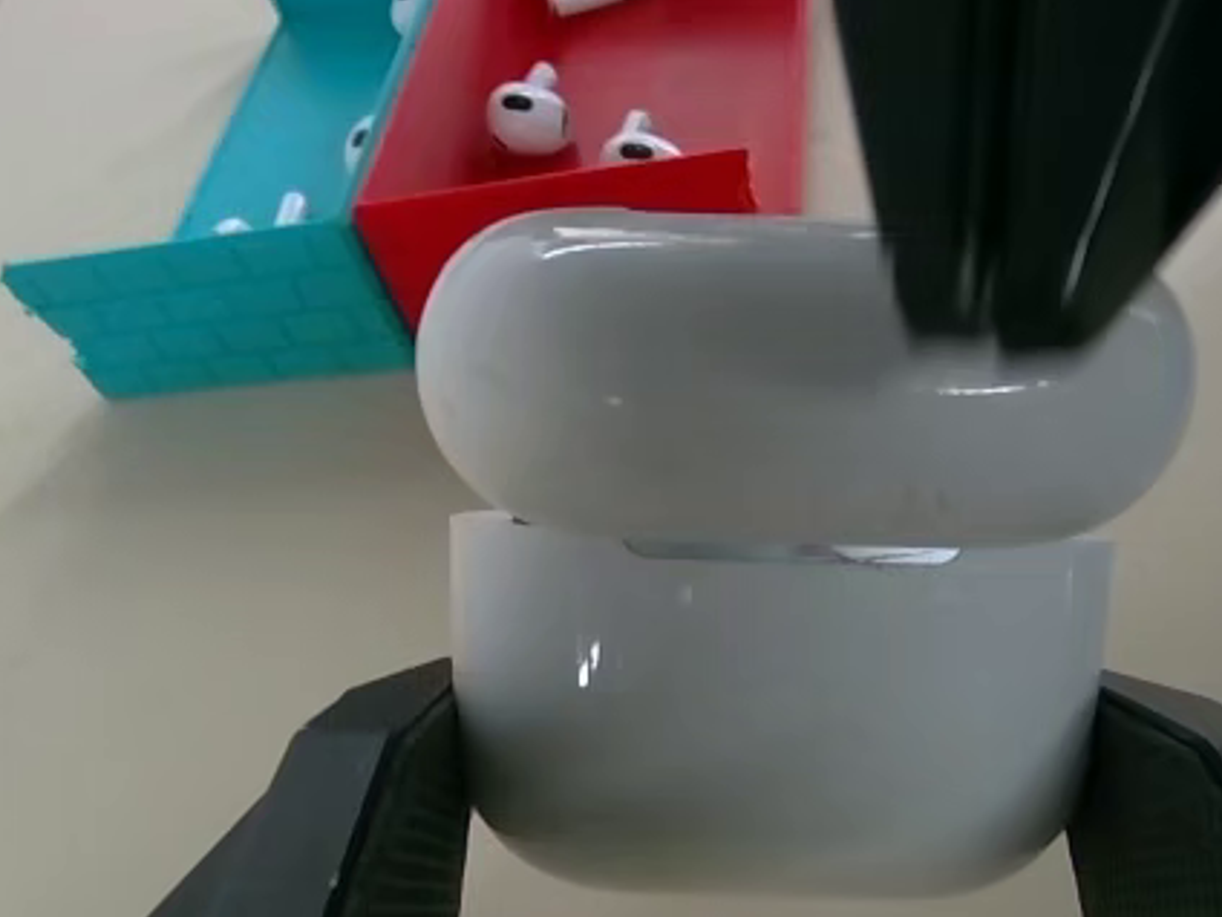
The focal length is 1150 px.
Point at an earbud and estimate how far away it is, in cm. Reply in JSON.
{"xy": [528, 119], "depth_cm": 28.6}
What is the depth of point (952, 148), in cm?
6.5
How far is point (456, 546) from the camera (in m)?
0.089
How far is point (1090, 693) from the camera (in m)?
0.087
